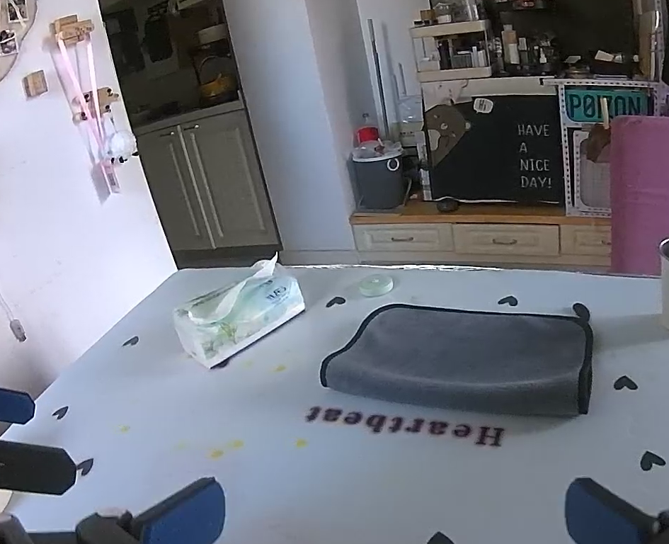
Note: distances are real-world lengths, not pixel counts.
- Report the point-to-point distance between pixel column 633, row 246 and pixel column 191, row 67.
- 2.48 m
- distance camera pixel column 6, row 402
- 0.26 m
- What depth does the camera see pixel column 116, row 292 at?
- 1.42 m
- Find the depth of pixel column 452, row 524.
- 0.41 m
- quick check: pixel column 633, row 246 or pixel column 191, row 67 closer to cam?
- Pixel column 633, row 246
